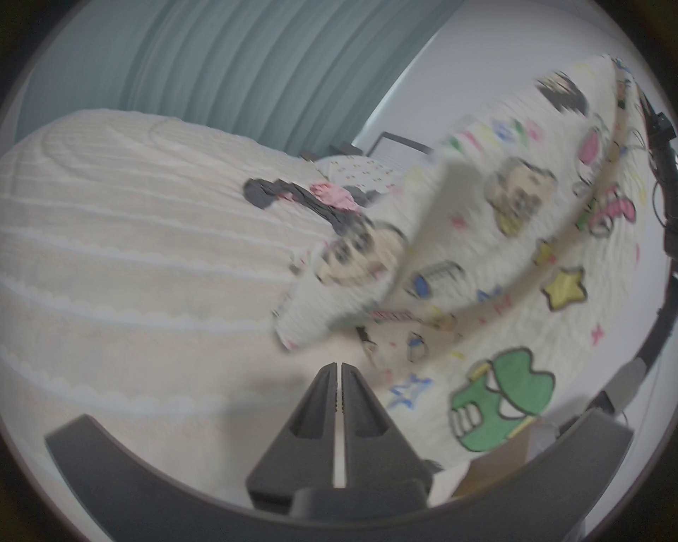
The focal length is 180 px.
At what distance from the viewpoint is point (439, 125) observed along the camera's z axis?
2.505 feet

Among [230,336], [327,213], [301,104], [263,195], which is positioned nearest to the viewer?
[230,336]

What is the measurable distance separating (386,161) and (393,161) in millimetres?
58

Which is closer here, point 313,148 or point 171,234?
point 171,234

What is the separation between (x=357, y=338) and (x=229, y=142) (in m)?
0.909

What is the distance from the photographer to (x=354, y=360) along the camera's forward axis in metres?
0.215

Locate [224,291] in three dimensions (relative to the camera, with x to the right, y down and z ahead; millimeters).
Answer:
(-127, 24, 186)

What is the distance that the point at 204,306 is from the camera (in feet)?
0.528

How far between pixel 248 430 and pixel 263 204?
38.2cm

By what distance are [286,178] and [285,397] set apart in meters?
0.634

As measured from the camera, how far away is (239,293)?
0.643ft

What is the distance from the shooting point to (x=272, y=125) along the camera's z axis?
1.052m

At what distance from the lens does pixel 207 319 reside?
153 millimetres

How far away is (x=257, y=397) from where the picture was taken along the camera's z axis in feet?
0.430

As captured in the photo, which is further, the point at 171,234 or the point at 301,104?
the point at 301,104

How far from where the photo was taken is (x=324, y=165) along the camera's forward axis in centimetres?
94.9

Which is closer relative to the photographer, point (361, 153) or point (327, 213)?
point (327, 213)

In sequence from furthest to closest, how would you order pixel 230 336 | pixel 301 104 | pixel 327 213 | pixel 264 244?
pixel 301 104, pixel 327 213, pixel 264 244, pixel 230 336

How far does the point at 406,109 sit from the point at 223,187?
1322 mm

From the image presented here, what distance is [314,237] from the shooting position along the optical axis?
0.396 m

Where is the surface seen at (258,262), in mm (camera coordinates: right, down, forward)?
(-111, -12, 247)

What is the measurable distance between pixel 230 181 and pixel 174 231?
23.6cm

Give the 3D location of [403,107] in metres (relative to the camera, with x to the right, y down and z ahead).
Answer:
(0.461, -1.149, 0.973)
